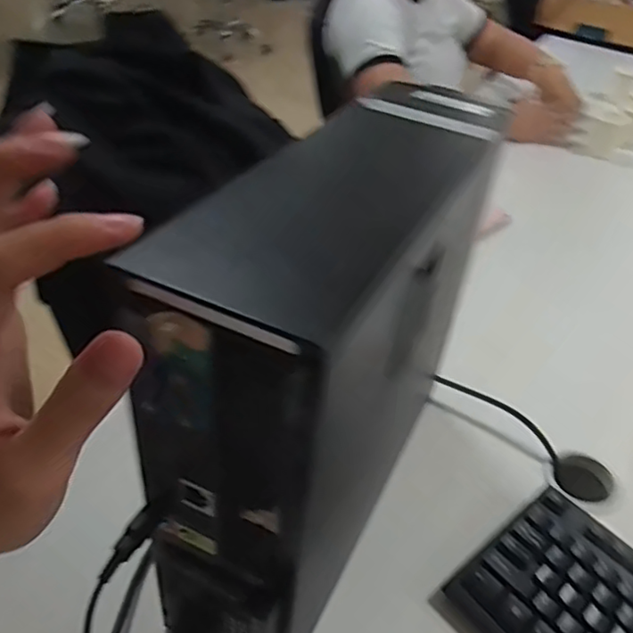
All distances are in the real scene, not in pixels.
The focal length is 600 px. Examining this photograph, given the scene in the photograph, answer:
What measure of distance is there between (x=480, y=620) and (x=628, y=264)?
66.8cm

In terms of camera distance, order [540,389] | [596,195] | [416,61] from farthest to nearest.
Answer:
[416,61] → [596,195] → [540,389]

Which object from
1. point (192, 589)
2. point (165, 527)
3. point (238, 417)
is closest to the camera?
point (238, 417)

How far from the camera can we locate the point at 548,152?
1.078 metres

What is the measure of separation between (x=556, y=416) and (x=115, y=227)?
29.50 inches

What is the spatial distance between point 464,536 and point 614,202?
735mm

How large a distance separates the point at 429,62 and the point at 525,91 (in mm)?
220

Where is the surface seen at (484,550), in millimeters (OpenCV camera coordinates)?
(128, 178, 446)

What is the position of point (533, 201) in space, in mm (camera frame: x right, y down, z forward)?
(341, -181, 936)

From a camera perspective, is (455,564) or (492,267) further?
(492,267)

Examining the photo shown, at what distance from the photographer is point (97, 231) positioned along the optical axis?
193mm

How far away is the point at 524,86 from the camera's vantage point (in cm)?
129.0

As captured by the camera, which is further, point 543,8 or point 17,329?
point 543,8

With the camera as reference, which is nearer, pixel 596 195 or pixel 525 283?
pixel 525 283

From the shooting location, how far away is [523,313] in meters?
0.845

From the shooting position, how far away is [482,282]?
2.747 ft

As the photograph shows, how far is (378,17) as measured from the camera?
1135mm

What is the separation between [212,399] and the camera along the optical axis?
9.60 inches

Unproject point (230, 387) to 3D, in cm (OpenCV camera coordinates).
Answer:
(-3.4, 2.8, 23.6)

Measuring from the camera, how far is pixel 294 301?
0.274 m

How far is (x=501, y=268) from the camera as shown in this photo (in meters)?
0.848

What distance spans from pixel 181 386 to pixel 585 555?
0.352 metres

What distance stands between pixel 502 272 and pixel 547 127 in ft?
1.753
